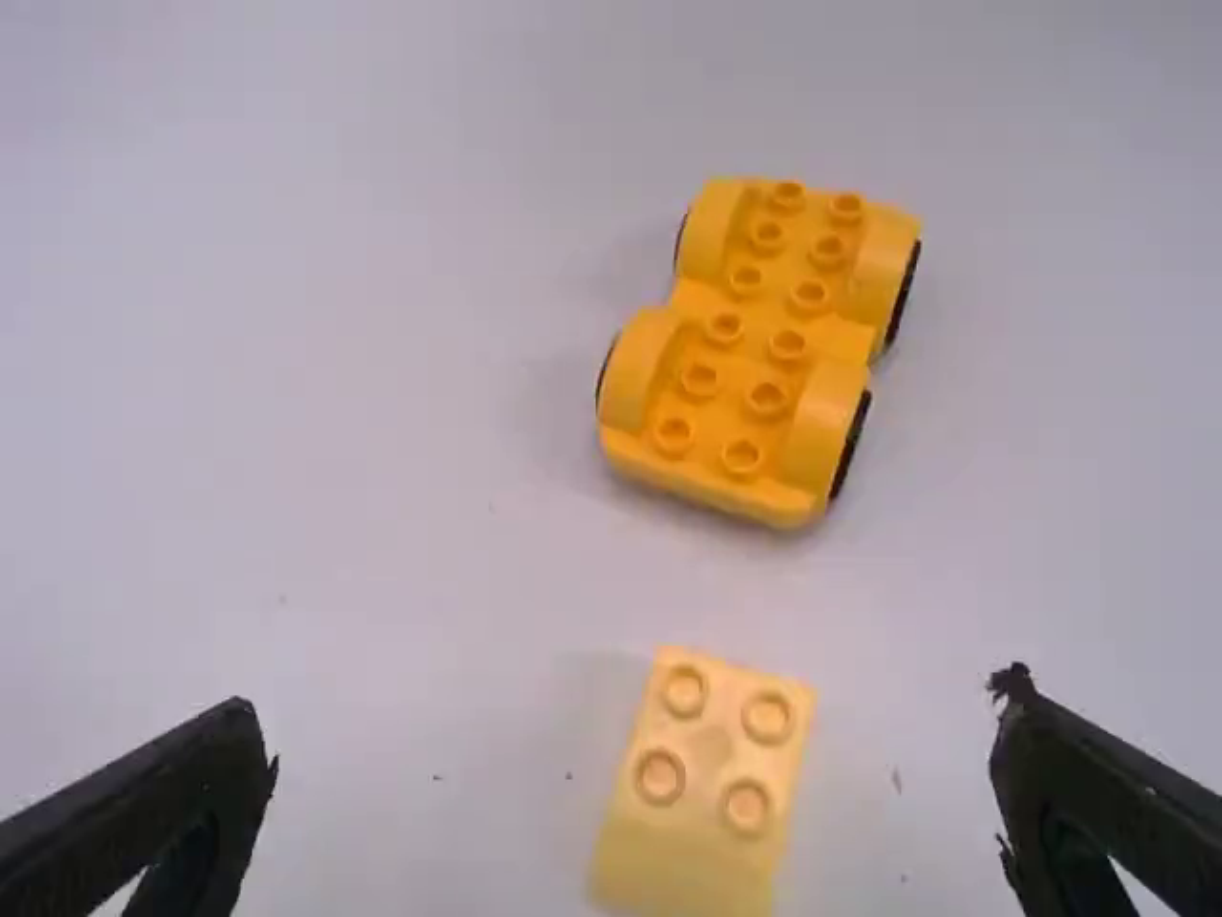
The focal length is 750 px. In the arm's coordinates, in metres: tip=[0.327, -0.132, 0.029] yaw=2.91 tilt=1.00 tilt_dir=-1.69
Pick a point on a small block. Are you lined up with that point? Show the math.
Small block: at (711, 788)
Going straight down, the gripper lands at: (672, 780)
Gap right in the picture ≈ 0.008 m
Gap up in the picture ≈ -0.001 m
Picture right, in the arm's axes = (cos(yaw), sin(yaw)) = (cos(2.91), sin(2.91)) = (-0.973, 0.230)
Picture up, in the arm's axes = (-sin(yaw), cos(yaw)) = (-0.230, -0.973)
Move = gap right * picture right + gap up * picture up = 0.008 * (-0.973, 0.230) + (-0.001) * (-0.230, -0.973) = (-0.008, 0.003) m
Goal = tip + move = (0.327, -0.132) + (-0.008, 0.003) = (0.319, -0.129) m
Length of the move = sqrt((-0.008)^2 + 0.003^2) = 0.009 m
Lined up (within 0.02 m)? 0.009 < 0.02, so yes
